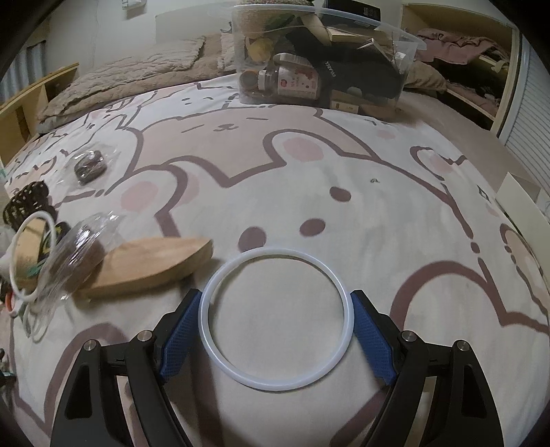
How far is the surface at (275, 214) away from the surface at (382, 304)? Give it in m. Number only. 0.095
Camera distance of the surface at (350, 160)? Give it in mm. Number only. 210
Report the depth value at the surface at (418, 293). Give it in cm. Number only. 11.1
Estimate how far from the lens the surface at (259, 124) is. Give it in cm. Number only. 27.5
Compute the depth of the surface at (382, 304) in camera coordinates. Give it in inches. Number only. 4.3
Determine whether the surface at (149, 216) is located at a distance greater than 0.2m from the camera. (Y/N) N
